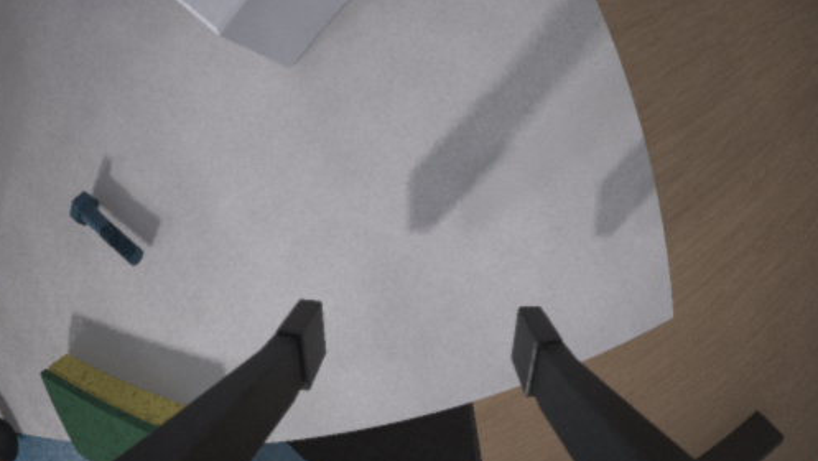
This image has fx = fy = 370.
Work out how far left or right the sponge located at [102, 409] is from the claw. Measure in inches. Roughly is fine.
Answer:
left 6
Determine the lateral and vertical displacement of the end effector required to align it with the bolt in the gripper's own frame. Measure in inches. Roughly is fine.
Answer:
left 5 / up 1
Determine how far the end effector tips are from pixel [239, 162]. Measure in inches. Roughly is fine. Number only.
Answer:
3
